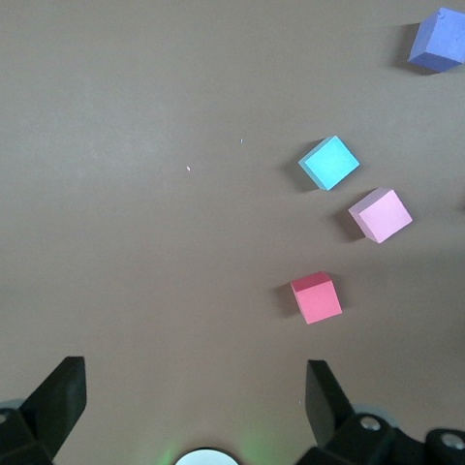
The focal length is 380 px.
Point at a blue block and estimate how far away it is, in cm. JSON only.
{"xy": [446, 34], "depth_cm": 53.4}
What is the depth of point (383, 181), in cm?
63.4
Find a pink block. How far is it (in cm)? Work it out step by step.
Pixel: (315, 290)
Endpoints: (309, 276), (323, 318)
Apparent size = √((323 − 309)² + (318 − 276)²) = 44 px
True size ≈ 7.4 cm
Distance from the camera = focal length × true size ÷ apparent size = 380 × 7.4 ÷ 44 = 63.9 cm
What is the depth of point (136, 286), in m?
0.676
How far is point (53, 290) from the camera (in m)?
0.681
